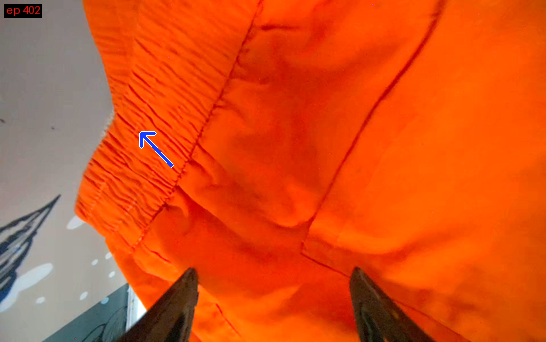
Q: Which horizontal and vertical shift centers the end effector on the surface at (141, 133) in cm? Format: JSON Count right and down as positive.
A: {"right_cm": -6.9, "down_cm": -5.6}
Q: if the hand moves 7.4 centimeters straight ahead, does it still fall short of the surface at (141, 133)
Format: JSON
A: {"result": false}
